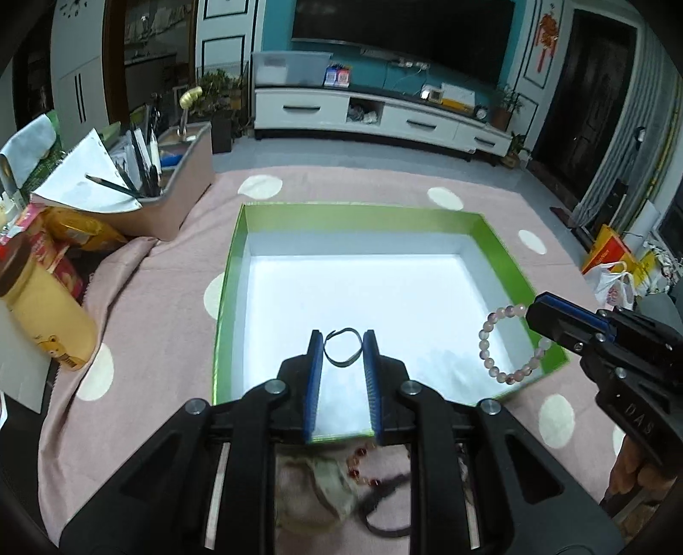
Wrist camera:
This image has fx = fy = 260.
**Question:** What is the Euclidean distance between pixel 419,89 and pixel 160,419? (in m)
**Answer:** 2.286 metres

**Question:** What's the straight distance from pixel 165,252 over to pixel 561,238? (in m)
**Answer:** 2.088 metres

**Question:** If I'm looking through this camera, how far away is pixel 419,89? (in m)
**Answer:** 1.644 metres

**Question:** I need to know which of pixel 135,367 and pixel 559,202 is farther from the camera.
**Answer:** pixel 559,202

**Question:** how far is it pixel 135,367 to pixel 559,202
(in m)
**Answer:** 2.965 metres

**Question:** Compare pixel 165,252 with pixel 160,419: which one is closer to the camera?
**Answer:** pixel 160,419

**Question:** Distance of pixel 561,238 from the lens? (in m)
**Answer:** 1.358 metres

